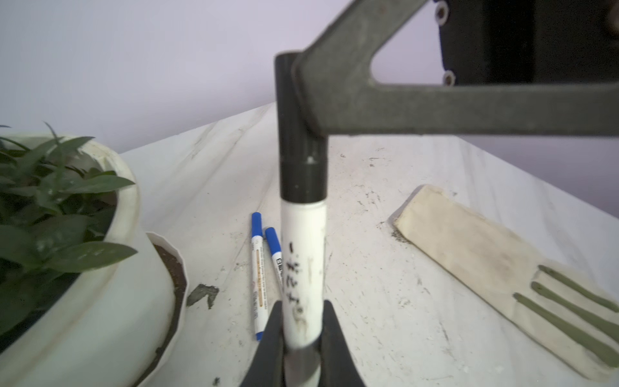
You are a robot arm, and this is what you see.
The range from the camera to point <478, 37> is 7 cm.
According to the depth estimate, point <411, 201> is 34 cm from the camera.
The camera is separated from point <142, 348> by 17 cm.
